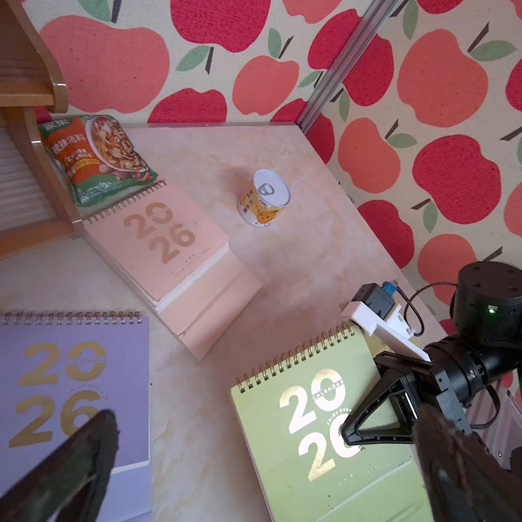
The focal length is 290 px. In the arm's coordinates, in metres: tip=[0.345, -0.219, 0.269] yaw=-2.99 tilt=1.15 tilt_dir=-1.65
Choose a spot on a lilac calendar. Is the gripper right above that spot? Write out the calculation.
Lilac calendar: pixel (50, 366)
Going straight down, the gripper lands at: (136, 459)
Error right in the picture ≈ -0.094 m
Error up in the picture ≈ 0.067 m
Picture right, in the arm's axes = (cos(yaw), sin(yaw)) = (cos(-2.99), sin(-2.99)) = (-0.989, -0.151)
Picture up, in the arm's axes = (-sin(yaw), cos(yaw)) = (0.151, -0.989)
Move = error right × picture right + error up × picture up = -0.094 × (-0.989, -0.151) + 0.067 × (0.151, -0.989) = (0.103, -0.052) m
Target = tip + move = (0.345, -0.219) + (0.103, -0.052) = (0.448, -0.271) m
Length of the move = √(0.103² + (-0.052)²) = 0.115 m
Lined up (within 0.02 m)? 0.115 ≥ 0.02, so no
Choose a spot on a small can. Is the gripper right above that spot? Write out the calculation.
Small can: pixel (264, 198)
Going straight down, the gripper lands at: (136, 459)
Error right in the picture ≈ 0.111 m
Error up in the picture ≈ 0.333 m
Picture right, in the arm's axes = (cos(yaw), sin(yaw)) = (cos(-2.99), sin(-2.99)) = (-0.989, -0.151)
Picture up, in the arm's axes = (-sin(yaw), cos(yaw)) = (0.151, -0.989)
Move = error right × picture right + error up × picture up = 0.111 × (-0.989, -0.151) + 0.333 × (0.151, -0.989) = (-0.059, -0.346) m
Target = tip + move = (0.345, -0.219) + (-0.059, -0.346) = (0.286, -0.565) m
Length of the move = √((-0.059)² + (-0.346)²) = 0.351 m
Lined up (within 0.02 m)? 0.351 ≥ 0.02, so no
